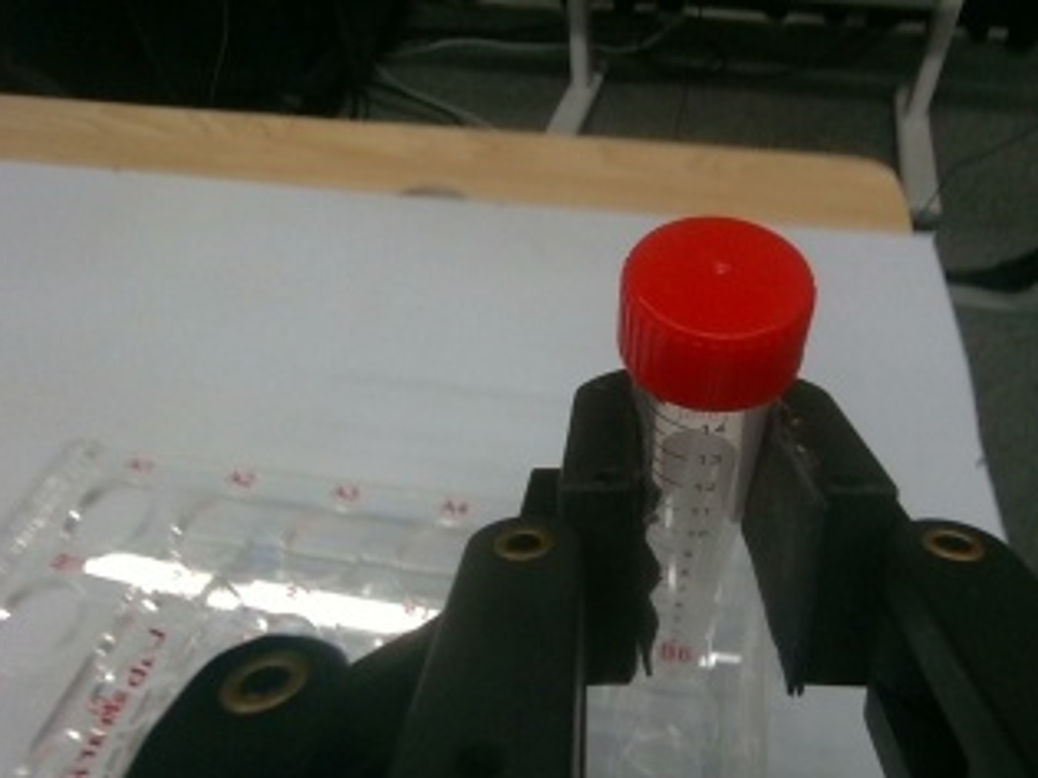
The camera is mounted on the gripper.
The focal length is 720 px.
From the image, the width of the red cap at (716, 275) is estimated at 1.9 centimeters.
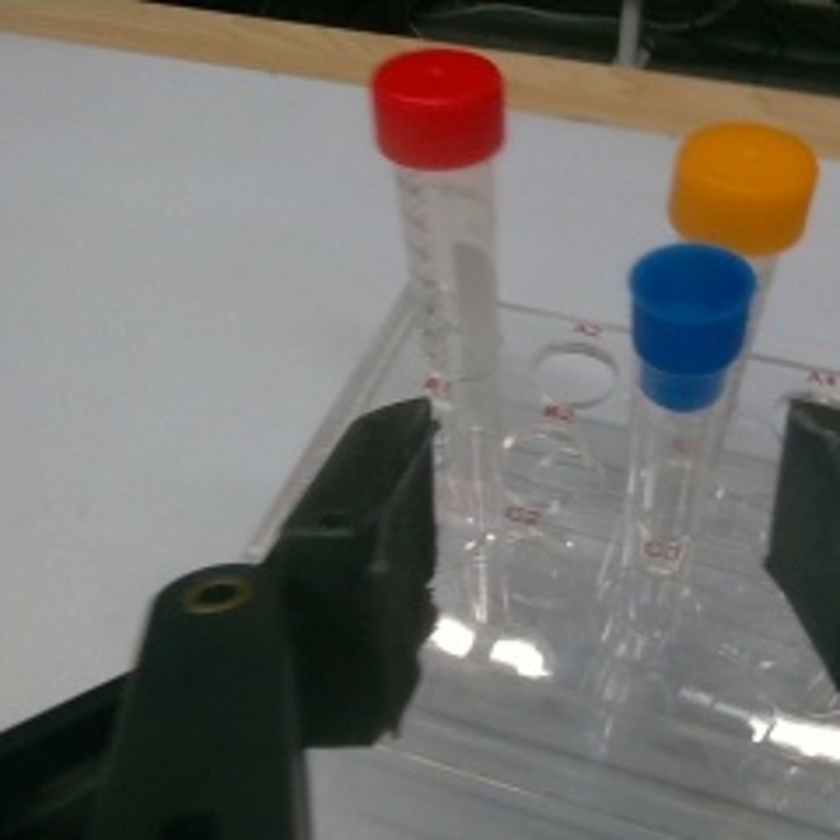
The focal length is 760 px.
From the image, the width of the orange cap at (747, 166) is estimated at 1.9 centimeters.
